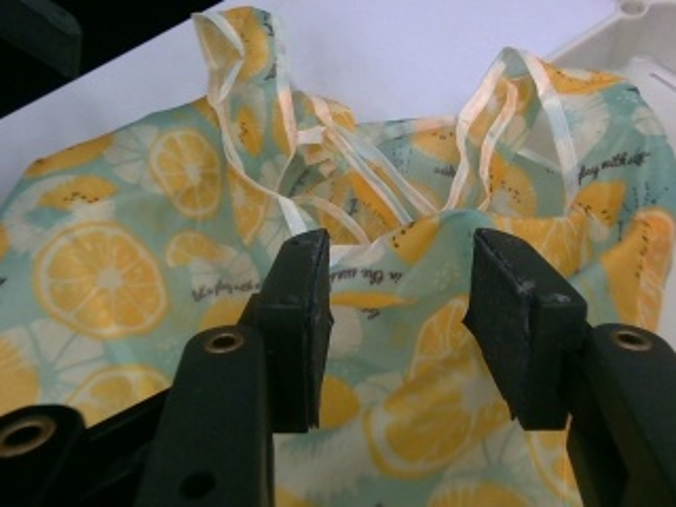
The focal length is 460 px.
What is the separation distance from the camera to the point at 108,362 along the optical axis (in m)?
0.18

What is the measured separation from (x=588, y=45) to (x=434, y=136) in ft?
0.35

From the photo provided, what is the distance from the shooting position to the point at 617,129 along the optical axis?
0.486 feet

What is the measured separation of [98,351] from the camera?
18.0 centimetres

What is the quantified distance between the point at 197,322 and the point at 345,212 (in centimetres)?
8.6

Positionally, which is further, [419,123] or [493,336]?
[419,123]

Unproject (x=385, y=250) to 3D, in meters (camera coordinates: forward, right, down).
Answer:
(0.149, 0.016, -0.001)

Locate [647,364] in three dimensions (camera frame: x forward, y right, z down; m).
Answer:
(0.060, 0.043, 0.015)

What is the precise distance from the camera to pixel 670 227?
0.397 ft

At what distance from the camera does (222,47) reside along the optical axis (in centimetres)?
24.8

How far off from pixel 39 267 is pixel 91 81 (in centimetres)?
25.2

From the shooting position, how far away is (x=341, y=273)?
0.510ft

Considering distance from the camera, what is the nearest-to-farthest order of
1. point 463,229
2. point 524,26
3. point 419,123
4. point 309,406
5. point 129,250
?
point 309,406 → point 463,229 → point 129,250 → point 419,123 → point 524,26

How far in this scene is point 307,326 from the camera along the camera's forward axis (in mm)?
75

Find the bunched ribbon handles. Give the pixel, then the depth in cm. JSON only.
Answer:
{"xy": [374, 182], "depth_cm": 20.3}

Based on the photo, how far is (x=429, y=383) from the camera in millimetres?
130

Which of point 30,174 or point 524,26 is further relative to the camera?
point 524,26

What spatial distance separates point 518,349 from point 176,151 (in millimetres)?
213
